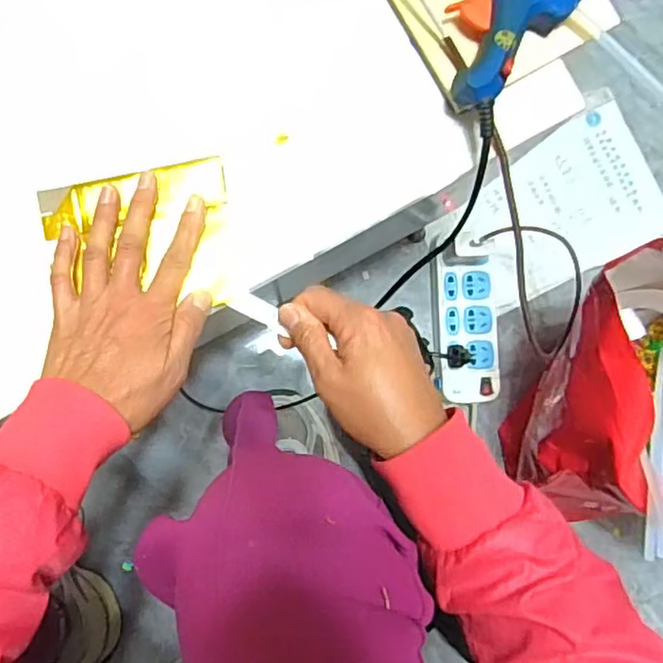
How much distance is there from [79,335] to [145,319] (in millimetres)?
42

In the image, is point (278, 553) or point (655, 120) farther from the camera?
point (655, 120)

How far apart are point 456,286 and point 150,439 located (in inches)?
16.51

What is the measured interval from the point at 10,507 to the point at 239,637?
123mm

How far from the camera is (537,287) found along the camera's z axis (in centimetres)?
81.0

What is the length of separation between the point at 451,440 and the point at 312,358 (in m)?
0.090

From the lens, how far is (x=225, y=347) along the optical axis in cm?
75.6

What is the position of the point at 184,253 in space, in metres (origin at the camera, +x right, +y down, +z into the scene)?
(-0.096, -0.049, 0.386)

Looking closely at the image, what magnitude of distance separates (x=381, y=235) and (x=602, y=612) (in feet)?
1.636

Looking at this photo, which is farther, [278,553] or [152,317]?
[152,317]

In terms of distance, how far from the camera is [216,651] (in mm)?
281

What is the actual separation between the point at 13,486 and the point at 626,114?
819 mm

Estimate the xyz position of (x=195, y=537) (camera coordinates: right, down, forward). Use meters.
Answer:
(-0.069, 0.103, 0.295)

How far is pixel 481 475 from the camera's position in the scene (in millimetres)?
352

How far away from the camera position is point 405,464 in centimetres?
35.2

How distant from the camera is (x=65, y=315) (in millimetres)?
367

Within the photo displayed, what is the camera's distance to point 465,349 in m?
0.757

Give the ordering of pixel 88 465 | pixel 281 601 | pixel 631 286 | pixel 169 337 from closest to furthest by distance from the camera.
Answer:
1. pixel 281 601
2. pixel 88 465
3. pixel 169 337
4. pixel 631 286

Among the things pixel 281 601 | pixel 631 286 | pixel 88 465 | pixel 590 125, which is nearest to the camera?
pixel 281 601

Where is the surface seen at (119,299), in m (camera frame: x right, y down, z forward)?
(-0.134, -0.019, 0.368)

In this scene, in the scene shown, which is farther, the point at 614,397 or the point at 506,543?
the point at 614,397

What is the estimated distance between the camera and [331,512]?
29.9cm

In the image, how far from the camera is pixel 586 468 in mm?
608
